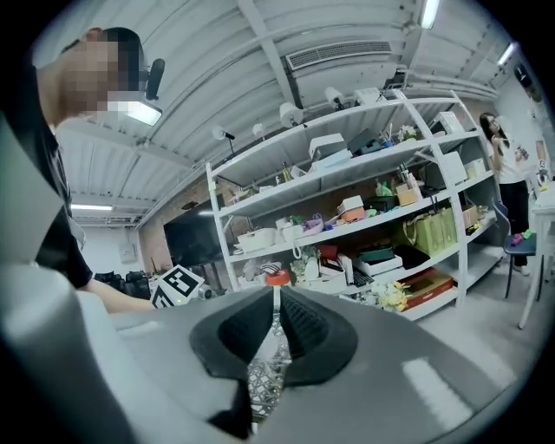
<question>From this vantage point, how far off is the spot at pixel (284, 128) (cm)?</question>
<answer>161 centimetres.</answer>
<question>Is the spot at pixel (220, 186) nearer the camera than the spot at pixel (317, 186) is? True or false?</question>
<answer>False</answer>
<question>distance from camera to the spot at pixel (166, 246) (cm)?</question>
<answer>240 centimetres or so.</answer>
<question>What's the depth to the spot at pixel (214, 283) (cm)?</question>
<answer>I'd estimate 180 centimetres.</answer>
